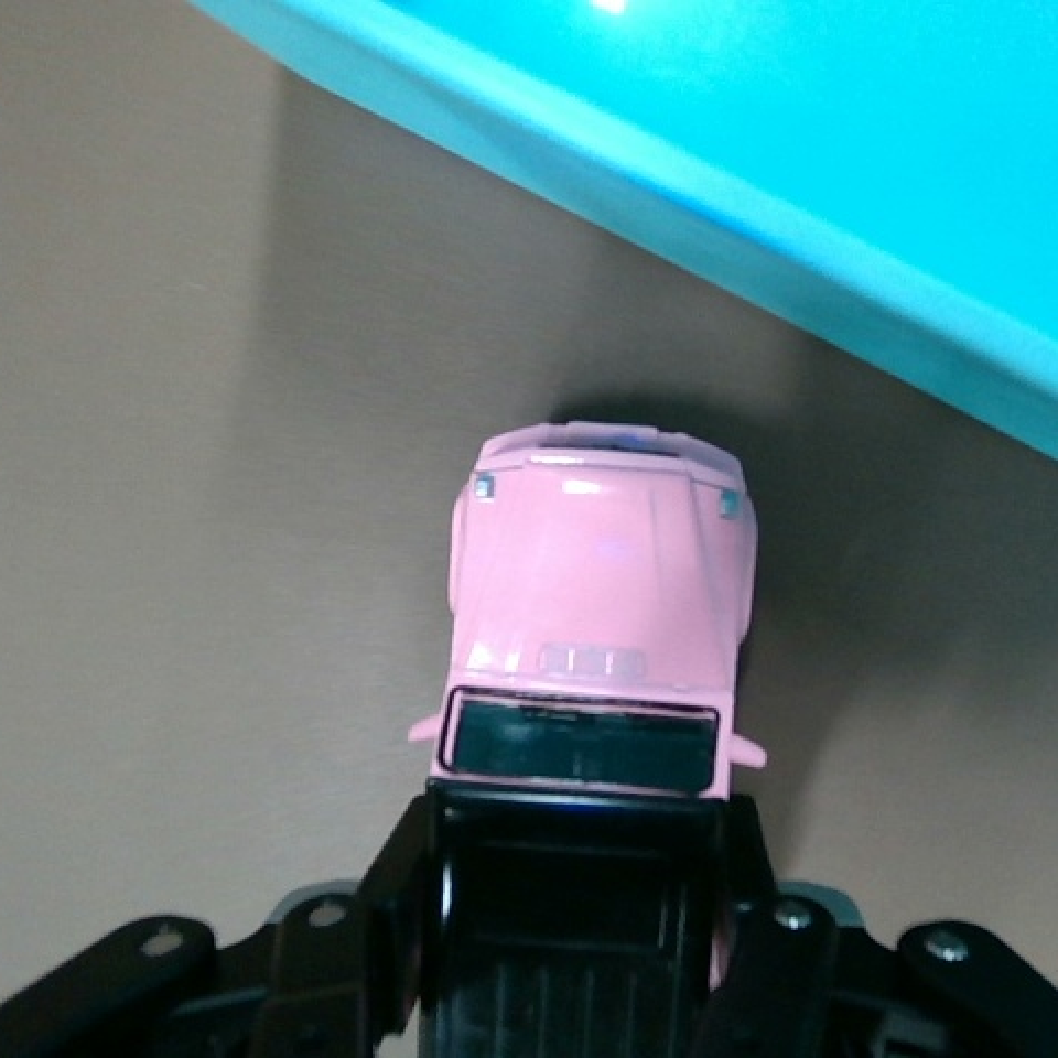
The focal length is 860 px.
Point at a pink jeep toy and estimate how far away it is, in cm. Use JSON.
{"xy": [600, 538], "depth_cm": 13.2}
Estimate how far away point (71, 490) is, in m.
0.188
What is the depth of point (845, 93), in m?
0.162
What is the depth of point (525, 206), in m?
0.172
